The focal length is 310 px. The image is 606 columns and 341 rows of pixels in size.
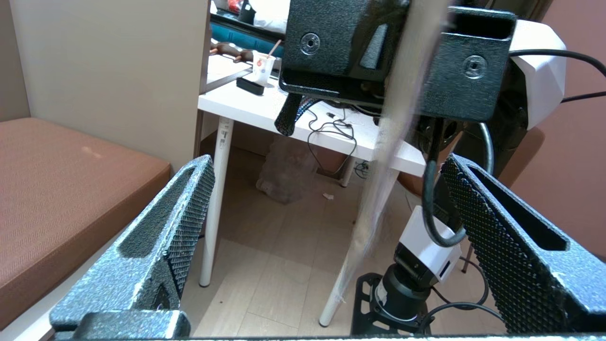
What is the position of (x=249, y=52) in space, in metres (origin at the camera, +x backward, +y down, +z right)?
(-1.134, -0.447, -0.195)

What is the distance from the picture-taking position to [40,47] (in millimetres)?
795

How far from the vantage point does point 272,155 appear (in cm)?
174.9

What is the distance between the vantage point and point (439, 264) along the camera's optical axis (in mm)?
505

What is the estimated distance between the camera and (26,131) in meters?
0.810

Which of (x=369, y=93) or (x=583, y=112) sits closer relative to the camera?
(x=369, y=93)

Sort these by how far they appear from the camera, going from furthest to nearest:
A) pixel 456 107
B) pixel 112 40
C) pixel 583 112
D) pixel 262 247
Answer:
1. pixel 583 112
2. pixel 262 247
3. pixel 112 40
4. pixel 456 107

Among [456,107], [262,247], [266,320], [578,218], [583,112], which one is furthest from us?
[578,218]

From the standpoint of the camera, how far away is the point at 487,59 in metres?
0.142

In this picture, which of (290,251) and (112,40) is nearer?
(112,40)

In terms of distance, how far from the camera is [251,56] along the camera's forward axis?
1127mm

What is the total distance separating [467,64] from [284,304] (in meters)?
1.187

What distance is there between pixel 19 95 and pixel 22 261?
0.589m

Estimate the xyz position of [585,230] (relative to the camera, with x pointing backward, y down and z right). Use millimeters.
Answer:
(-2022, 375, 1881)

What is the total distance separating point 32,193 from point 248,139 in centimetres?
147.6

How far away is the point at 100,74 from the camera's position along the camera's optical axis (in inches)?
31.45

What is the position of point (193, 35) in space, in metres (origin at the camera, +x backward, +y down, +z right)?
(-0.712, -0.321, -0.251)

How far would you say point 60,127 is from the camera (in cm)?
87.3

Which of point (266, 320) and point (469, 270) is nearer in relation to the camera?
point (266, 320)

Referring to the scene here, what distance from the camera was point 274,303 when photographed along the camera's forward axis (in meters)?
1.173

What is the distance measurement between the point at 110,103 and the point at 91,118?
88 millimetres

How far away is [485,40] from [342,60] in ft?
0.217

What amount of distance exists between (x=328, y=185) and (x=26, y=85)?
1.553m
